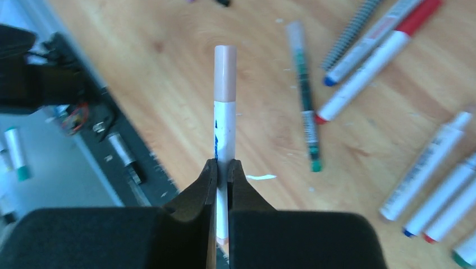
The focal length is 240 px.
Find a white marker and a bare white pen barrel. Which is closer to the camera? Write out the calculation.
White marker: pixel (448, 135), depth ≈ 17.7 cm
Bare white pen barrel: pixel (225, 51), depth ≈ 12.7 cm
Compare the depths: 12.7 < 17.7
Answer: bare white pen barrel
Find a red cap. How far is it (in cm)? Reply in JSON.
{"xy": [419, 18], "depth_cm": 17.6}
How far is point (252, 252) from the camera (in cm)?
3.0
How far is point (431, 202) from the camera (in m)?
0.189
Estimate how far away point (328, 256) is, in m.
0.030
